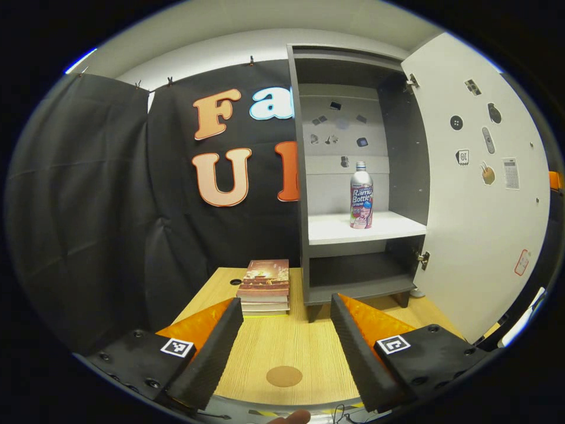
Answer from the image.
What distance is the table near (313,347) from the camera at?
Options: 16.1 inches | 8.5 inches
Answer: 16.1 inches
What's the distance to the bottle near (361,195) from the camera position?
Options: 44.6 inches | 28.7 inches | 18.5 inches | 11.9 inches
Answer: 18.5 inches
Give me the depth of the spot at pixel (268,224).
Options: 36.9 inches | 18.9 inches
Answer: 36.9 inches
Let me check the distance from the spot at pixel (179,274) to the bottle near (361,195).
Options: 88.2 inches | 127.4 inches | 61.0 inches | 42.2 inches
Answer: 42.2 inches
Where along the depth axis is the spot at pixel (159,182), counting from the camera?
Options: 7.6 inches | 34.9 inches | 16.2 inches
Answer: 34.9 inches
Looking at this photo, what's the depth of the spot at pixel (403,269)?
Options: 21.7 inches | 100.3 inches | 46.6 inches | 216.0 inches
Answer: 21.7 inches
